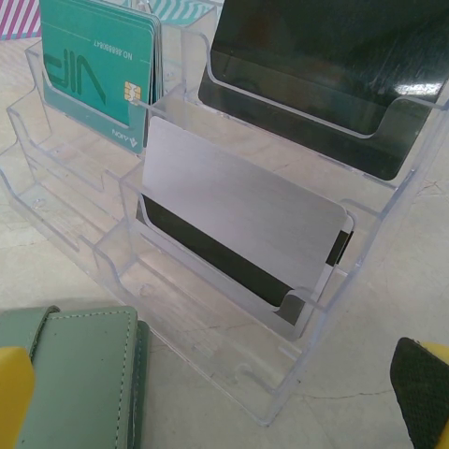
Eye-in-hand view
lateral gap to the teal card at pixel (101, 65): left by 0.053 m
lateral gap to the dark card at pixel (335, 65): right by 0.039 m
lateral gap to the silver card at pixel (241, 210): right by 0.010 m
lateral gap to the card holder at pixel (82, 374): left by 0.049 m
